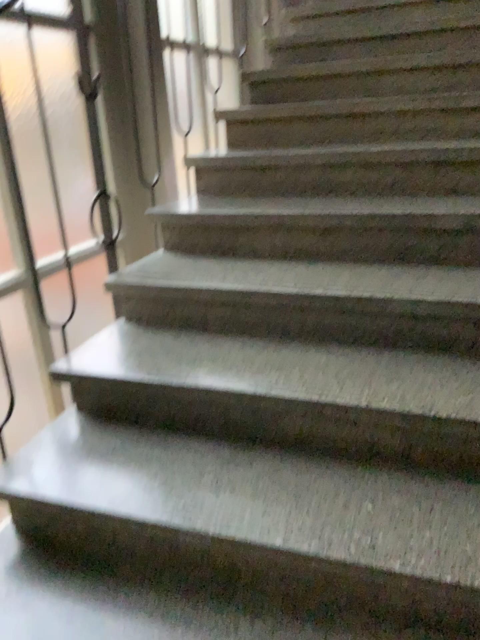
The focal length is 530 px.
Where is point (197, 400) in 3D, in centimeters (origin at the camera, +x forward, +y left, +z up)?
(140, 11, -23)

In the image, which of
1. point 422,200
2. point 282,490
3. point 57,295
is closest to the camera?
point 282,490

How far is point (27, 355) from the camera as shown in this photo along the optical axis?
1.48 meters

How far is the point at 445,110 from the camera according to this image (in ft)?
6.95

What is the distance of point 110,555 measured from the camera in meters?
1.24

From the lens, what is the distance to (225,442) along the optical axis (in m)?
1.37

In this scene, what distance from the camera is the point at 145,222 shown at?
100 inches

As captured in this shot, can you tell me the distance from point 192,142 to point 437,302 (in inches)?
76.4

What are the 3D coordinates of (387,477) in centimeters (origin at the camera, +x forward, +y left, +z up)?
(121, -34, -37)

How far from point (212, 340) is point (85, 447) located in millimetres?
464

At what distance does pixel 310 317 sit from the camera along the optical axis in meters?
1.54

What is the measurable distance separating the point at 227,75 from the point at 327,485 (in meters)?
2.43

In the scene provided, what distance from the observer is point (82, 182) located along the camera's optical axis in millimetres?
2490

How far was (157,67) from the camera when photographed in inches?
94.1

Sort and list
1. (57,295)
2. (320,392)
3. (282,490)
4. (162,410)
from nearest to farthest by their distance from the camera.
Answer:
(282,490)
(320,392)
(162,410)
(57,295)

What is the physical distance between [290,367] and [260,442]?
21 cm

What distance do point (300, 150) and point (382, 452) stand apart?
1.20 m

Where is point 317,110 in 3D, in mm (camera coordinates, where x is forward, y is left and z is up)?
(2211, -325, 839)

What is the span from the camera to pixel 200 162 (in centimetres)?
214

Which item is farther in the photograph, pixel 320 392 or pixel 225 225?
pixel 225 225

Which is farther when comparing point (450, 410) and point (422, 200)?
point (422, 200)

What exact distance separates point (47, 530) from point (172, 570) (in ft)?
1.15

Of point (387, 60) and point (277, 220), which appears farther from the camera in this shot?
point (387, 60)
